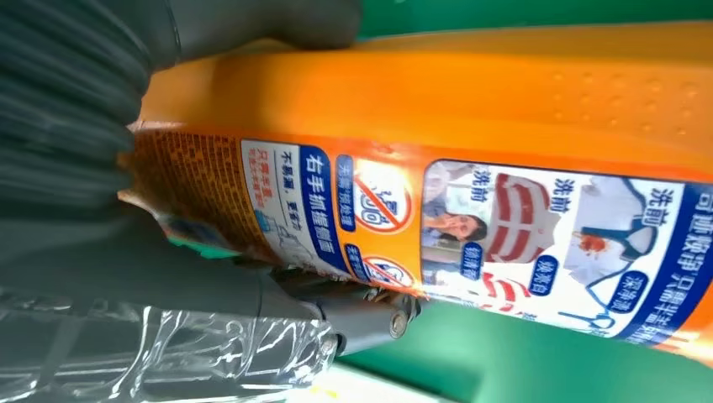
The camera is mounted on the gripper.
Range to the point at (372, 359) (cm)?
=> 31.8 cm
